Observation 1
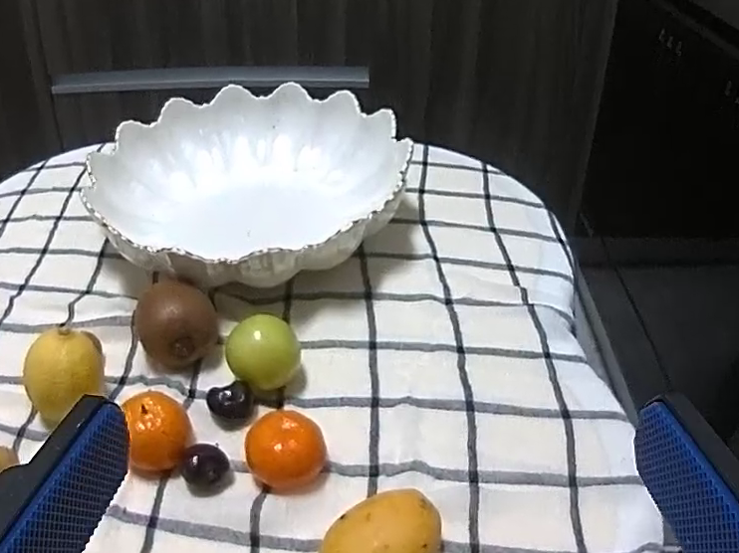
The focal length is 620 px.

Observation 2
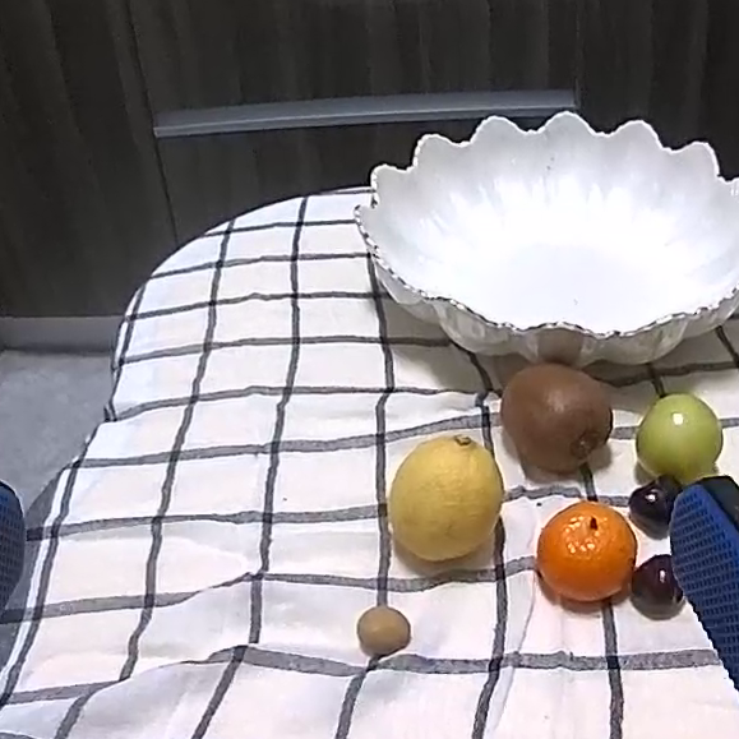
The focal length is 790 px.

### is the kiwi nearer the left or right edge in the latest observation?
right

